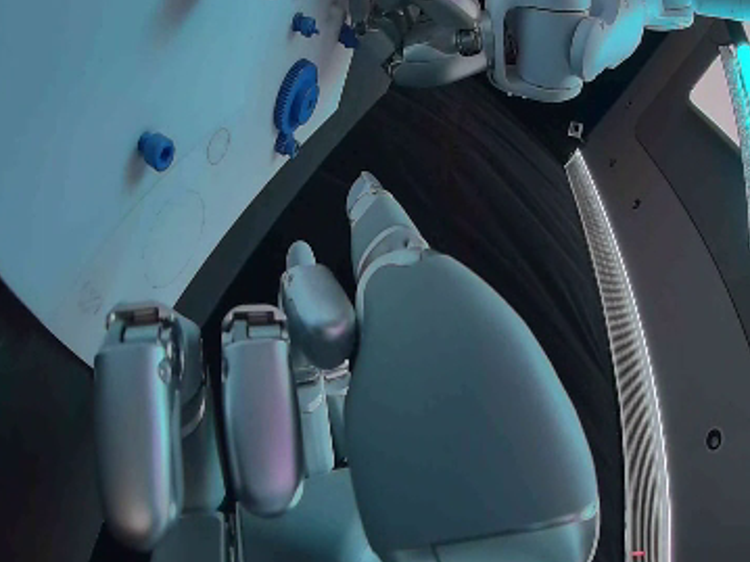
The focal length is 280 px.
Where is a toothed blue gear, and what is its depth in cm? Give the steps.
Location: (297, 97)
Edge pixels: (277, 152), (311, 62)
Apparent size = sqrt((311 - 277)**2 + (152 - 62)**2) = 96 px
Real size ~ 7.9 cm
Depth = focal length * real size / apparent size = 280 * 7.9 / 96 = 23.0 cm
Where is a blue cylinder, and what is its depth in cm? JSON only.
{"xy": [157, 153], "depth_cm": 9.5}
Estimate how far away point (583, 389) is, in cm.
110.2
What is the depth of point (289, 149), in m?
0.266
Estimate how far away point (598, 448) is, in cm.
101.0
